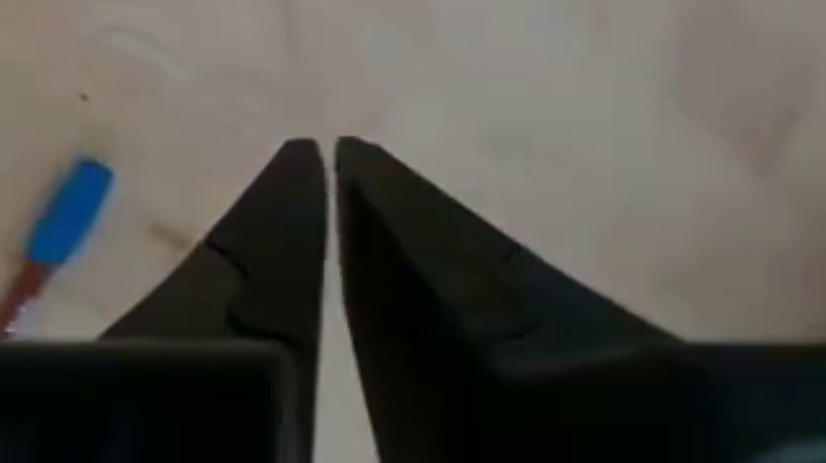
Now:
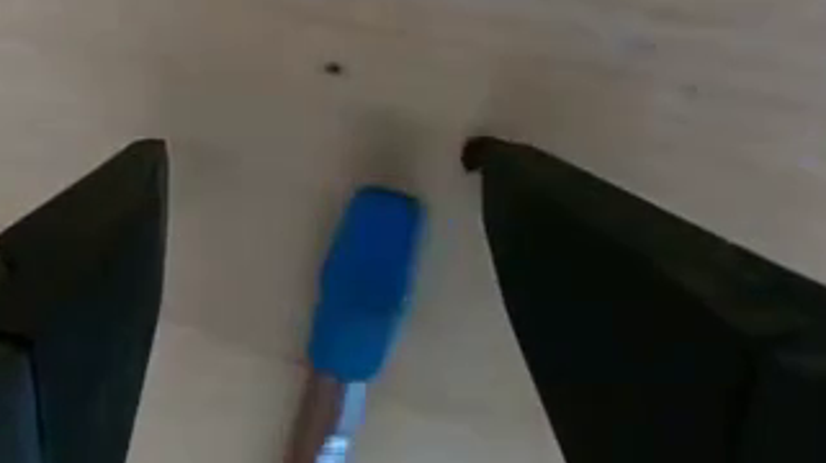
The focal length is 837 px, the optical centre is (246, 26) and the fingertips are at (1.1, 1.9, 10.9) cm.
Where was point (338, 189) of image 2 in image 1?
[67, 159]
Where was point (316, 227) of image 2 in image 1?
[48, 180]
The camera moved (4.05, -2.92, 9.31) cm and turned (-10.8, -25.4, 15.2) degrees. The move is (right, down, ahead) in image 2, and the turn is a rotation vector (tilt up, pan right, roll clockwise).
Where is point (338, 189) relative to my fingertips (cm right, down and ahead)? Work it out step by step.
Match in image 1: (67, 159)
Lens distortion: small
Corrected for the turn = (67, 159) rotated by (10.8, 25.4, -15.2) degrees = (461, -8)
Disparity in y = -8 - 189 = -197 px
Pixels from centre = -8 - 26 = -34 px
Depth = (focal length * move down - pixels from centre * move ahead) / disparity = (837 * (-2.92) - (-34) * 9.31) / (-197) = (-2444.04 - (-316.54)) / (-197) = -2127.5 / (-197) = 10.8 cm
Right of the camera = (x - centre x) * depth / focal length = (338 - 246) * 10.8 / 837 = 1.2 cm
Down from the camera = (y - centre y) * depth / focal length = (189 - 26) * 10.8 / 837 = 2.1 cm
From the fingertips = (right, down, depth) - fingertips = (1.2, 2.1, 10.8) - (1.1, 1.9, 10.9) = (0.1, 0.2, -0.1) cm
Would the fingertips close on that exact spot? yes
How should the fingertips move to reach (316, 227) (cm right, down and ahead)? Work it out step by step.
Match in image 1: (48, 180)
Lens distortion: small
Corrected for the turn = (48, 180) rotated by (10.8, 25.4, -15.2) degrees = (448, 16)
Disparity in y = 16 - 227 = -211 px
Pixels from centre = 16 - 26 = -10 px
Depth = (focal length * move down - pixels from centre * move ahead) / disparity = (837 * (-2.92) - (-10) * 9.31) / (-211) = (-2444.04 - (-93.1)) / (-211) = -2350.94 / (-211) = 11.1 cm
Right of the camera = (x - centre x) * depth / focal length = (316 - 246) * 11.1 / 837 = 0.9 cm
Down from the camera = (y - centre y) * depth / focal length = (227 - 26) * 11.1 / 837 = 2.7 cm
From the fingertips = (right, down, depth) - fingertips = (0.9, 2.7, 11.1) - (1.1, 1.9, 10.9) = (-0.2, 0.8, 0.2) cm
Would the fingertips close on that exact spot? yes
